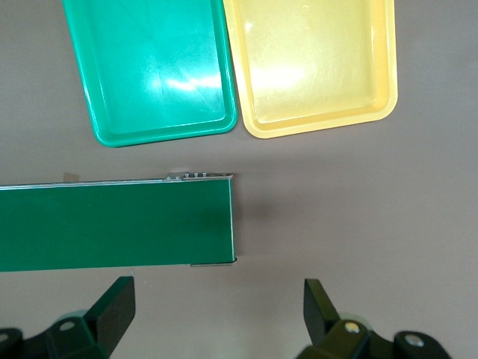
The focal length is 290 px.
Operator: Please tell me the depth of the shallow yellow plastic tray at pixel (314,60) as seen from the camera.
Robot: 49.4cm.
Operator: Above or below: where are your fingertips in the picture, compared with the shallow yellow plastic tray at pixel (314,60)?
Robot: Below.
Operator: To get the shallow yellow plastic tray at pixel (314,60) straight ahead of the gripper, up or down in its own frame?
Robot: Up.
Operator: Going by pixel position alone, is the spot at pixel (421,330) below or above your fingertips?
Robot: Below.
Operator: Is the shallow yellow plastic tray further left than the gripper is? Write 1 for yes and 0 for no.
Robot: 0
